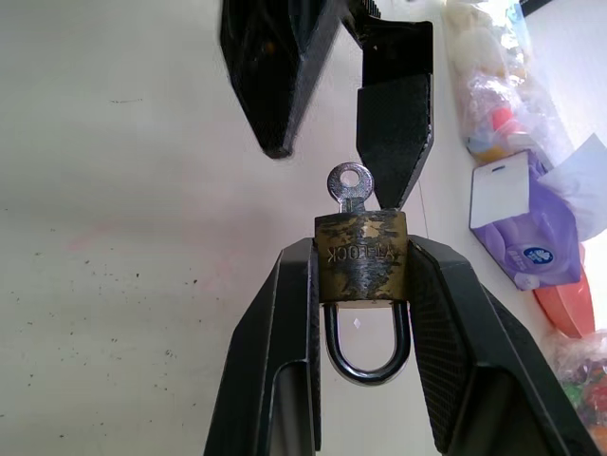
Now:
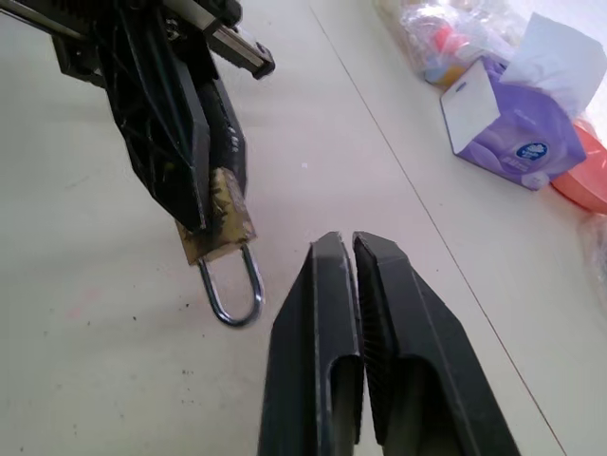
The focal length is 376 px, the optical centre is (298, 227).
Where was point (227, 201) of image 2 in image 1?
moved
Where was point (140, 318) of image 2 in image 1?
[142, 278]
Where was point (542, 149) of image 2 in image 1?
[547, 257]
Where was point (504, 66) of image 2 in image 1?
[545, 169]
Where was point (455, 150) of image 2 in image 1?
[472, 225]
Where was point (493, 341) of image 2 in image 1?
hidden
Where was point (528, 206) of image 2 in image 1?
[510, 302]
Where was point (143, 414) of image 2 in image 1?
[111, 386]
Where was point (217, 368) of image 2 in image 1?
[201, 360]
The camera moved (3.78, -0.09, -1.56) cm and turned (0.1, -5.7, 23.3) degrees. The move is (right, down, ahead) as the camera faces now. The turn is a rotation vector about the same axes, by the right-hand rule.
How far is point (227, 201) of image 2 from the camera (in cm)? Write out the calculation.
Match in image 1: it moved, so can't triangulate
Depth ≈ 11.1 cm
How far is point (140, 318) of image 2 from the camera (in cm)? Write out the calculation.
Match in image 1: (142, 278)
Lens distortion: small
Without the rotation = (142, 278) rotated by (-0.1, 5.7, -23.3) degrees = (215, 325)
Shift in x = 215 − 140 = 75 px
Pixels from centre = 215 − 298 = -83 px
Depth = (focal length × move right − pixels from centre × move ahead) / shift = (376 × 3.78 − (-83) × (-1.56)) / 75 = (1421.28 − 129.48) / 75 = 1291.8 / 75 = 17.2 cm
